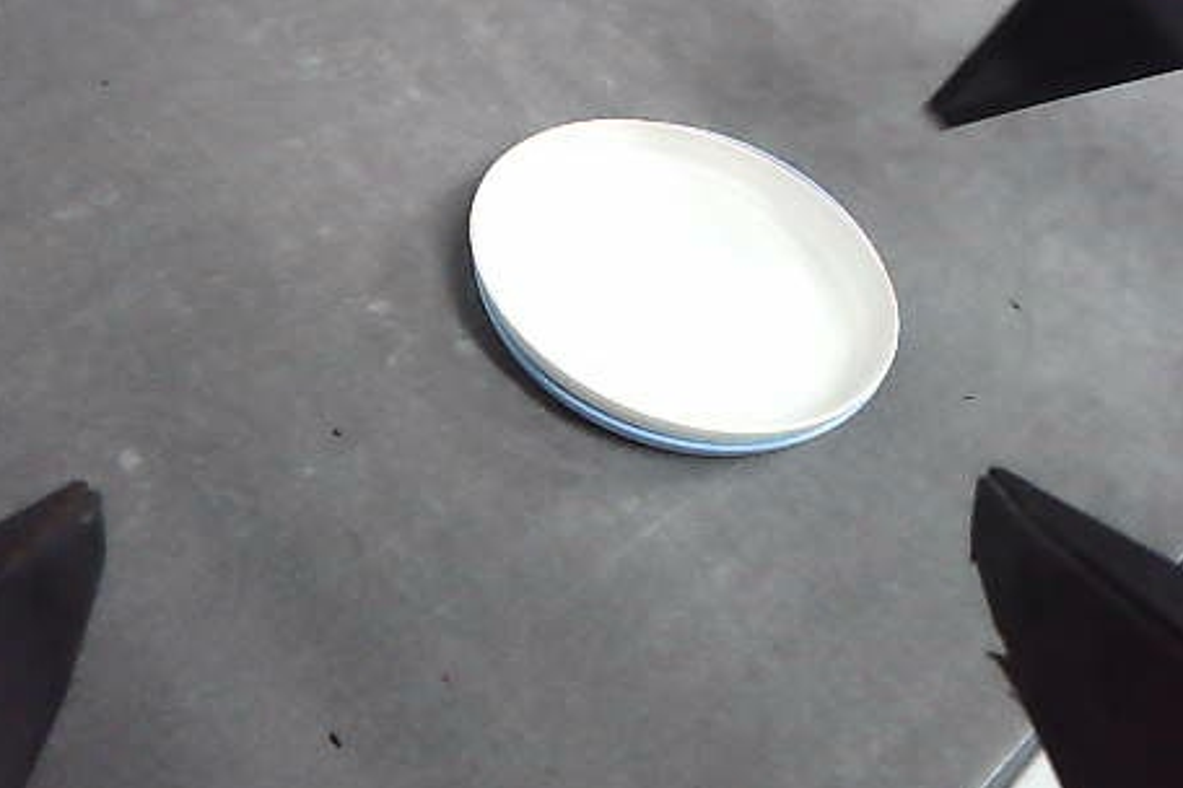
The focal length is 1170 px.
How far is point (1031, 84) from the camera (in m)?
0.47
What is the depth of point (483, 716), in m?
0.41
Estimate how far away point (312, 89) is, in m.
0.62
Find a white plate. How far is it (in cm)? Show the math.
Location: (675, 276)
Edge pixels: (471, 231), (895, 334)
Apparent size = √((895 - 471)² + (334 - 231)²) = 436 px
True size ≈ 19.9 cm
Distance from the camera = focal length · true size / apparent size = 1170 · 19.9 / 436 = 53.4 cm
